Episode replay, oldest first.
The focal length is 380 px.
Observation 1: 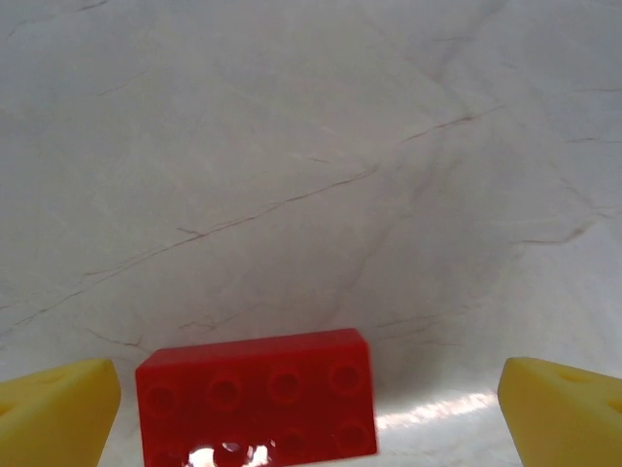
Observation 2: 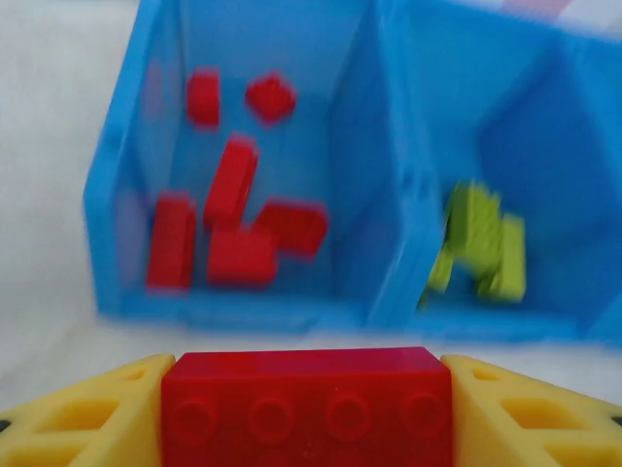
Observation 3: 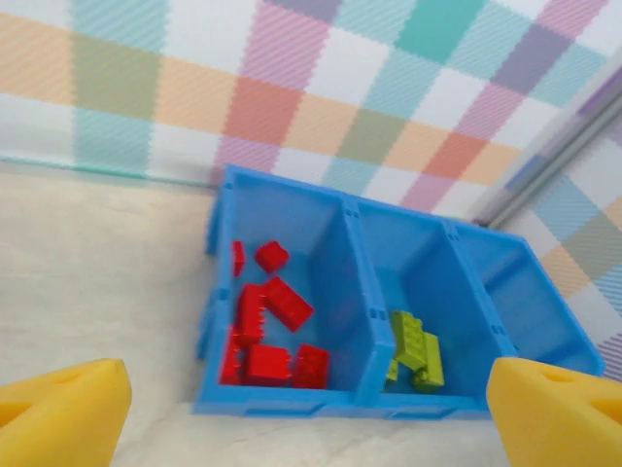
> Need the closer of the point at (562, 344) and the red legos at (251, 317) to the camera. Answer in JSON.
{"value": "red legos at (251, 317)"}
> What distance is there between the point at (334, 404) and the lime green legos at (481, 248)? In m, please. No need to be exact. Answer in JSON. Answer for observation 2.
{"value_m": 0.25}
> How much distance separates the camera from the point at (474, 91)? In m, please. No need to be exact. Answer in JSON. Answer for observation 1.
{"value_m": 0.13}
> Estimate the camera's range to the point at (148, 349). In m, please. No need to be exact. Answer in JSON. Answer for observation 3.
{"value_m": 0.37}
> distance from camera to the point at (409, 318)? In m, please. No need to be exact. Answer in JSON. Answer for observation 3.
{"value_m": 0.47}
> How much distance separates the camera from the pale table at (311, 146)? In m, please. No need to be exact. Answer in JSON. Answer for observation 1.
{"value_m": 0.12}
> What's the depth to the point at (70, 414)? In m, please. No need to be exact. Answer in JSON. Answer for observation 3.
{"value_m": 0.07}
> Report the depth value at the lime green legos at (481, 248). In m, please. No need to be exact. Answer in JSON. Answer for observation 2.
{"value_m": 0.28}
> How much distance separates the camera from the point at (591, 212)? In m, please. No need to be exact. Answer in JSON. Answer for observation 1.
{"value_m": 0.13}
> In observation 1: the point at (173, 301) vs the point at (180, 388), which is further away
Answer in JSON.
{"value": "point at (173, 301)"}
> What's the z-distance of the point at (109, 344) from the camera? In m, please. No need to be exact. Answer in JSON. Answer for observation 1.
{"value_m": 0.12}
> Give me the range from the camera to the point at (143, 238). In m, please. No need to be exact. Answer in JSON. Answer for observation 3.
{"value_m": 0.45}
